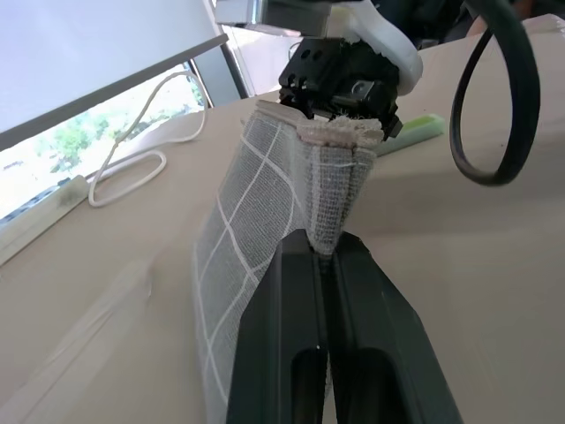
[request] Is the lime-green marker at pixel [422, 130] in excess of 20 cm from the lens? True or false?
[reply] true
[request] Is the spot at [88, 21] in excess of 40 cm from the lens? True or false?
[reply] true
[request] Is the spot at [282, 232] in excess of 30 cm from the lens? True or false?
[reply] false
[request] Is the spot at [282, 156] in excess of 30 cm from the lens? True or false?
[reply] false
